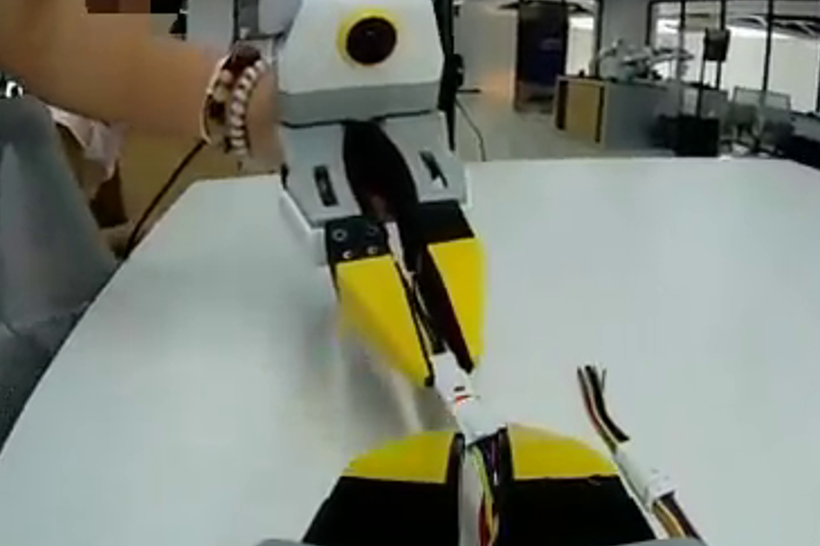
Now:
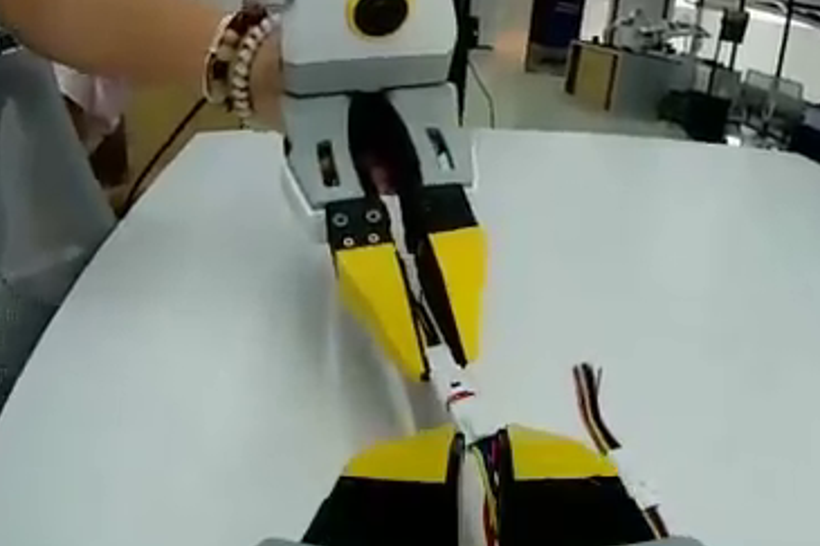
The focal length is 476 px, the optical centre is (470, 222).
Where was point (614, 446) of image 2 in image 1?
[622, 439]
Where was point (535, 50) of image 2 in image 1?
[523, 89]
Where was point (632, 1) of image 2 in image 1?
[614, 31]
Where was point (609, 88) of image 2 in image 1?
[599, 121]
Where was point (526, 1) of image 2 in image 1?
[510, 40]
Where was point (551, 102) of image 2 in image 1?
[542, 137]
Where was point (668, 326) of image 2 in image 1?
[669, 325]
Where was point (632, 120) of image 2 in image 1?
[623, 148]
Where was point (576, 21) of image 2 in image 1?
[560, 57]
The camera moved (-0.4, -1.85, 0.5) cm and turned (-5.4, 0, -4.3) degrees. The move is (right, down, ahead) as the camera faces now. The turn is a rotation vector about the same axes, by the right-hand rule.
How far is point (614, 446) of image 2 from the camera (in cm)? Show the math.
Match in image 1: (622, 439)
Lens distortion: too large to triangulate
Depth ≈ 19.2 cm
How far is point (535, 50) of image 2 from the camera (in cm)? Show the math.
Match in image 1: (523, 89)
Lens distortion: too large to triangulate
Depth ≈ 557.1 cm
